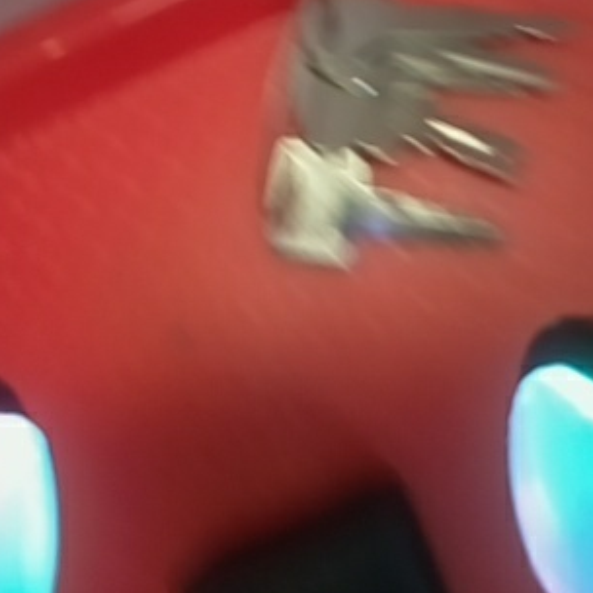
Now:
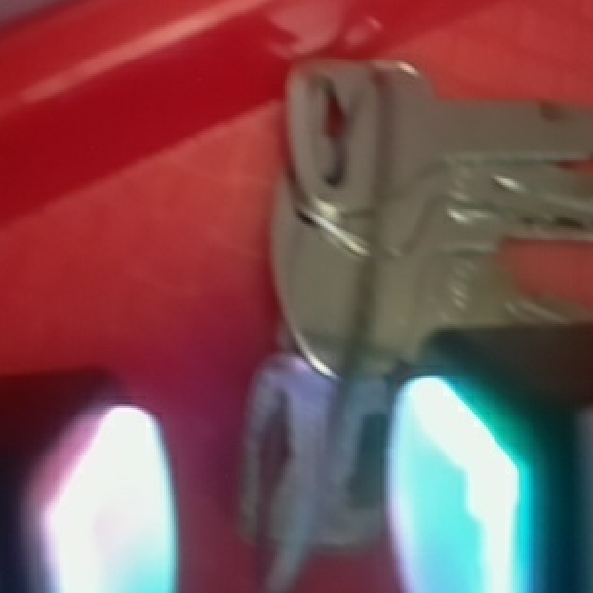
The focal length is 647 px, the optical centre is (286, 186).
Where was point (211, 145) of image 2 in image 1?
[264, 40]
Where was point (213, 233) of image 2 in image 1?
[263, 89]
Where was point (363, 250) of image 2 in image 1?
[348, 95]
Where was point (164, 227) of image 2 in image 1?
[236, 85]
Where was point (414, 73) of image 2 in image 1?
out of view
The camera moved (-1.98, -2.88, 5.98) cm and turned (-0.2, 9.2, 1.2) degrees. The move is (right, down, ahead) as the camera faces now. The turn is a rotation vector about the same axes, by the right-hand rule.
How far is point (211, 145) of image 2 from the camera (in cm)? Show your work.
Match in image 1: (264, 40)
Lens distortion: small
With the camera's turn undone = (264, 40) rotated by (0.2, -9.2, -1.2) degrees = (155, 36)
Disparity in y = 36 − 145 = -109 px
Pixels from centre = 36 − 186 = -150 px
Depth = (focal length × move down − pixels from centre × move ahead) ÷ disparity = (647 × (-2.88) − (-150) × 5.98) ÷ (-109) = (-1863.36 − (-897)) ÷ (-109) = -966.36 ÷ (-109) = 8.9 cm
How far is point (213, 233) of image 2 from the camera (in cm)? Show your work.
Match in image 1: (263, 89)
Lens distortion: small
With the camera's turn undone = (263, 89) rotated by (0.2, -9.2, -1.2) degrees = (155, 86)
Disparity in y = 86 − 233 = -147 px
Pixels from centre = 86 − 186 = -100 px
Depth = (focal length × move down − pixels from centre × move ahead) ÷ disparity = (647 × (-2.88) − (-100) × 5.98) ÷ (-147) = (-1863.36 − (-598)) ÷ (-147) = -1265.36 ÷ (-147) = 8.6 cm
